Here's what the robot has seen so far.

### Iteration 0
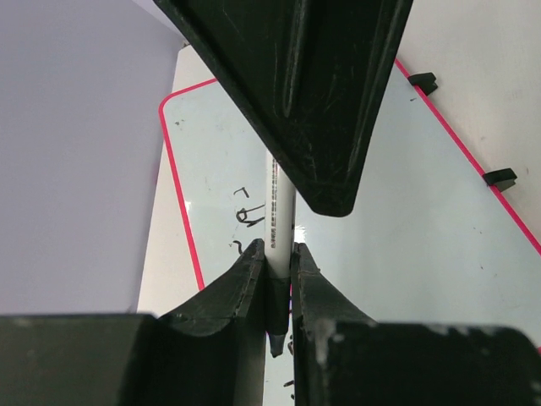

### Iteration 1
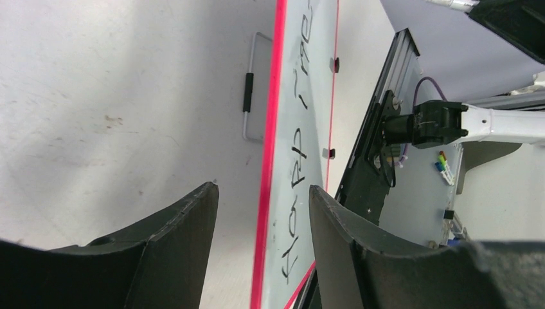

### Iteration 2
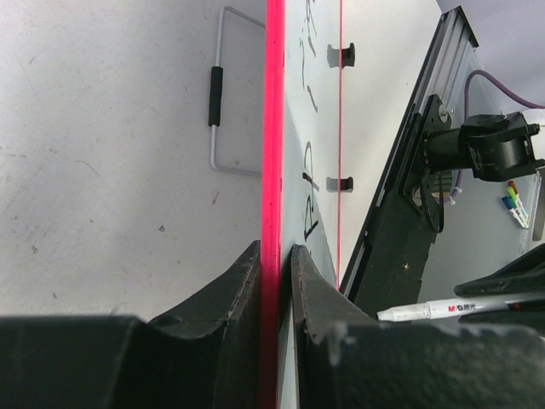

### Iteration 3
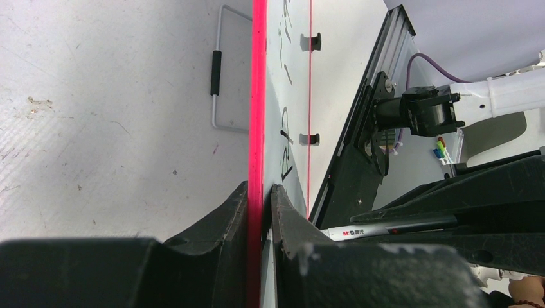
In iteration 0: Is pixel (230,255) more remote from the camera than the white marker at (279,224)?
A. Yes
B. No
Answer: A
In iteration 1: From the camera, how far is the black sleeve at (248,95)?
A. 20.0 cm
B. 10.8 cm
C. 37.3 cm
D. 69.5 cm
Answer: C
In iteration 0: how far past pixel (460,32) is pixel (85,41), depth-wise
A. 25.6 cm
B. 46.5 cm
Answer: A
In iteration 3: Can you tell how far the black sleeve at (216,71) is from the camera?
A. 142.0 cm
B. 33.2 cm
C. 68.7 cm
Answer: B
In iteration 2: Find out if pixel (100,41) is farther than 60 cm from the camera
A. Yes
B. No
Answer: B
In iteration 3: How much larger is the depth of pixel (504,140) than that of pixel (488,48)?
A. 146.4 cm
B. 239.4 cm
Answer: A
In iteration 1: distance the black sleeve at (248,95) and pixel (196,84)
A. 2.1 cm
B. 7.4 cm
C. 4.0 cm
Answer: B
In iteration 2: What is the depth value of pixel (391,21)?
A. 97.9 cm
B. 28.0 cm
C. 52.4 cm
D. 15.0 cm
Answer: C
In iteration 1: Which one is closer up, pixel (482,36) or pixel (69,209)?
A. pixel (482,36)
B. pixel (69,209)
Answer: B
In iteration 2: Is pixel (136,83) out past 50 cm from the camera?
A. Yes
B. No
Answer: B
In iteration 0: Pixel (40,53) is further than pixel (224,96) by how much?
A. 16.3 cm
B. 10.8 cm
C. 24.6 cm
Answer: A
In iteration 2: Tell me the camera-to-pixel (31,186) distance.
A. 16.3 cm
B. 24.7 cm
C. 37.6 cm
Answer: B
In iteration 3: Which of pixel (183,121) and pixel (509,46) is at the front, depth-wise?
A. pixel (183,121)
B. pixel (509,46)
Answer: A
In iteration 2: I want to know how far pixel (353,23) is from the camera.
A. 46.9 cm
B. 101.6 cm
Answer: A
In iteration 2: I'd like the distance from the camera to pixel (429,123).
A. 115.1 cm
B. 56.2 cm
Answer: B
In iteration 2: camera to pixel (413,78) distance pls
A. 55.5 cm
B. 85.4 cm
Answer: A
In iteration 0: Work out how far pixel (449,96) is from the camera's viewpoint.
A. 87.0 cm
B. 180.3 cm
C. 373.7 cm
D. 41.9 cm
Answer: D
